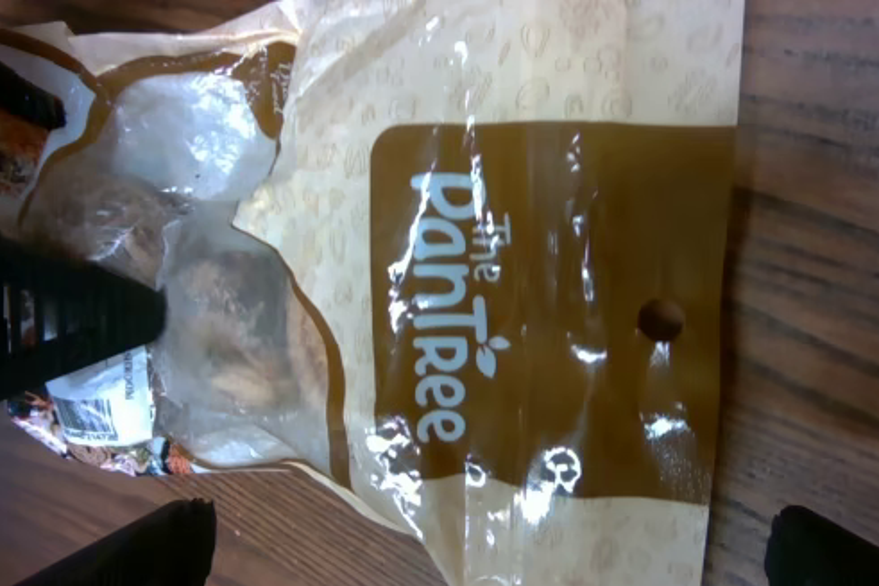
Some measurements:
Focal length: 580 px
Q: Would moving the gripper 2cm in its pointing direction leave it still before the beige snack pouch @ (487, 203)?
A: yes
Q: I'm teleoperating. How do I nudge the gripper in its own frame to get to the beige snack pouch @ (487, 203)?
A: left 0.1cm, up 4.3cm and forward 4.6cm
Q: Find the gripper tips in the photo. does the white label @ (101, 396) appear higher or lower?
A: higher
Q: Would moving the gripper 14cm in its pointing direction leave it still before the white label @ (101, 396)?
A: no
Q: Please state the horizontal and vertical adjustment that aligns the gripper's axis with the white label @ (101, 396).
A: left 11.8cm and down 2.2cm
